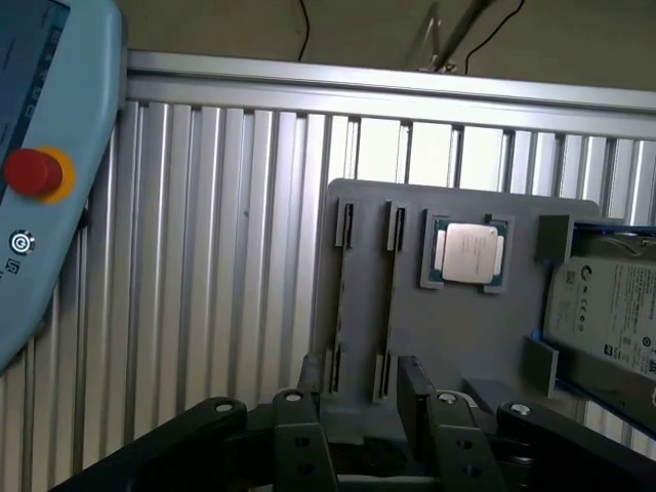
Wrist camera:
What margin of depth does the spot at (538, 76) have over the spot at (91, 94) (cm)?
88.3 cm
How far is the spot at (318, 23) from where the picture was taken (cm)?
111.8 cm
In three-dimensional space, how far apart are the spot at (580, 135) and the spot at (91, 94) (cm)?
35.4 cm
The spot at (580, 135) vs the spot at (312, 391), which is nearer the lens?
The spot at (312, 391)
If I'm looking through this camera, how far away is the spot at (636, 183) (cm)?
31.2 cm
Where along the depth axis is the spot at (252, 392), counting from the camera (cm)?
31.7 cm
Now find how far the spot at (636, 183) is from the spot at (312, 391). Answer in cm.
32.9 cm
